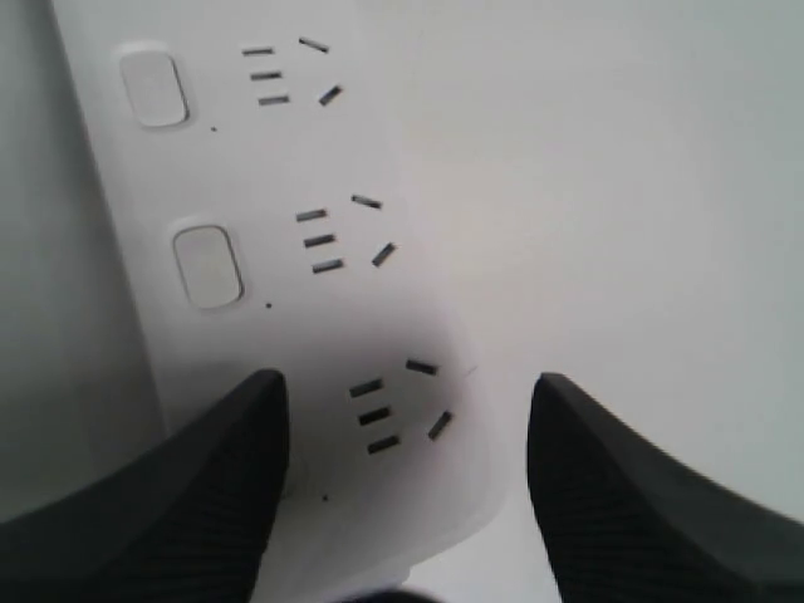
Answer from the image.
forward fingertip travel left to the power strip at x=264, y=216	38 mm.
left or right from the fingertips to the power strip at x=264, y=216	Left.
Cam view up-or-down from the tool axis for the power strip at x=264, y=216	Up.
